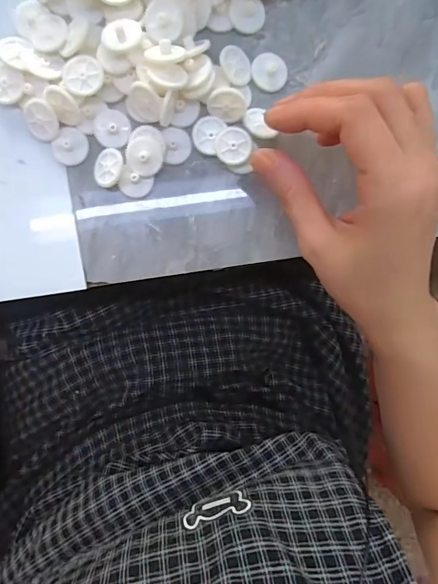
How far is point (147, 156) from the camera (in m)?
0.23
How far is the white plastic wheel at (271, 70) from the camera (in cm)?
24.2
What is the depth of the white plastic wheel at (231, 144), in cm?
23.8
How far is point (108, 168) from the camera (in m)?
0.23
